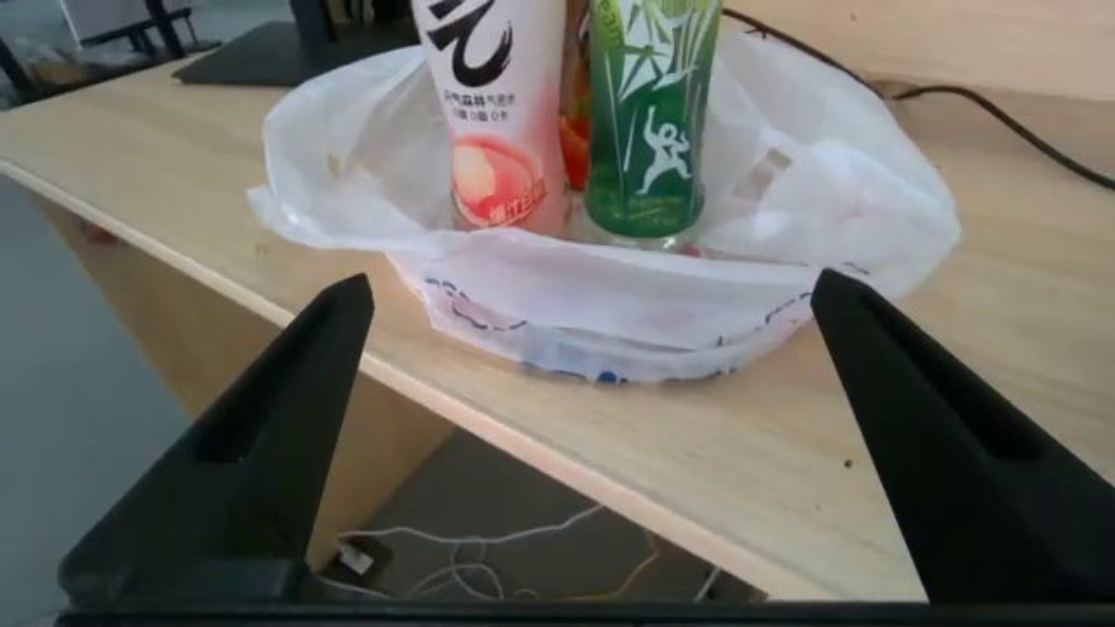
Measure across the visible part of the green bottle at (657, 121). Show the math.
True size ~ 5.7 cm
Edges: (590, 119), (705, 124)
Size in pixels = sqrt((705 - 590)**2 + (124 - 119)**2) = 115 px
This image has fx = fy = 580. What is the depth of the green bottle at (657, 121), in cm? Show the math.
Depth = focal length * true size / size in pixels = 580 * 5.7 / 115 = 28.7 cm
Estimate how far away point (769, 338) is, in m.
0.241
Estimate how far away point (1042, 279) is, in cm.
28.9
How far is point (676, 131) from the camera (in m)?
0.277
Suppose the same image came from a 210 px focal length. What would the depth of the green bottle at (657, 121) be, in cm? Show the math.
Depth = focal length * true size / size in pixels = 210 * 5.7 / 115 = 10.4 cm
